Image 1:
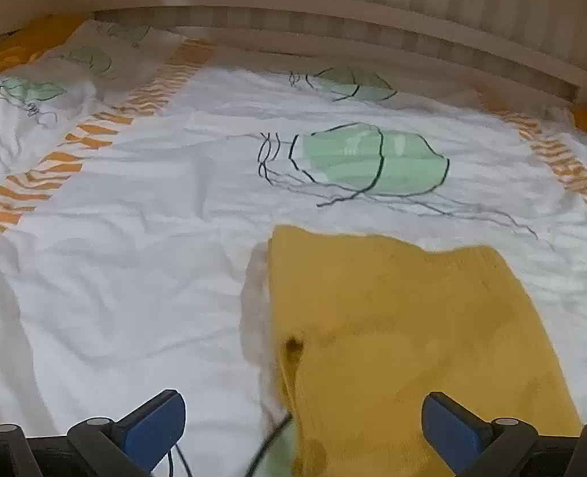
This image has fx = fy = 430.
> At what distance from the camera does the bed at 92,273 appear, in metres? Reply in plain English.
Somewhere near 0.31 m.
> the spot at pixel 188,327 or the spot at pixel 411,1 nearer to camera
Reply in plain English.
Looks like the spot at pixel 188,327.
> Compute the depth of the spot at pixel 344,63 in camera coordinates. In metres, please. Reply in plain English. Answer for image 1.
It's 1.14 m away.
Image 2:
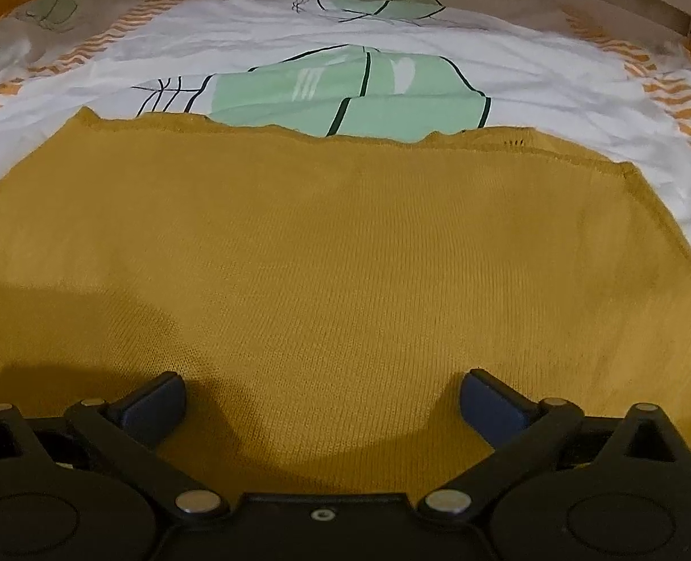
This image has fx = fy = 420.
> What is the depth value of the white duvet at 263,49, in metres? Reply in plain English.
0.37 m from the camera.
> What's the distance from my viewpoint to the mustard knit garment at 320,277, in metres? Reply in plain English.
0.16 m or so.
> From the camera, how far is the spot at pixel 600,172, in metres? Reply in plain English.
About 0.22 m.
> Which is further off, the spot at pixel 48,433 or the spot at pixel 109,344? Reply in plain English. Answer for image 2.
The spot at pixel 109,344, by depth.
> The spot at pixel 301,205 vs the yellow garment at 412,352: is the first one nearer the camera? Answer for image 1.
no
